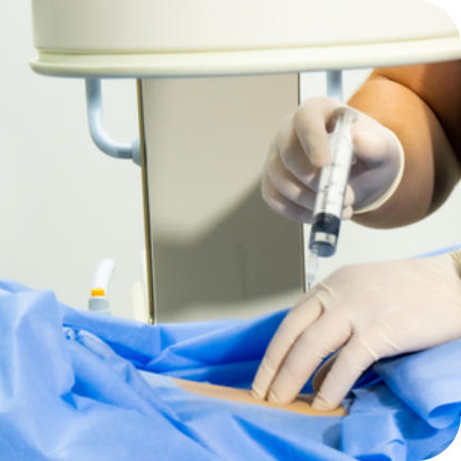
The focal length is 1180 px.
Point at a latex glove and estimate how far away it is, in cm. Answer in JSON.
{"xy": [360, 324], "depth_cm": 92.1}
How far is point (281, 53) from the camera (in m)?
0.668
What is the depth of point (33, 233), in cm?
126.0
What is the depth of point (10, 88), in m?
1.149
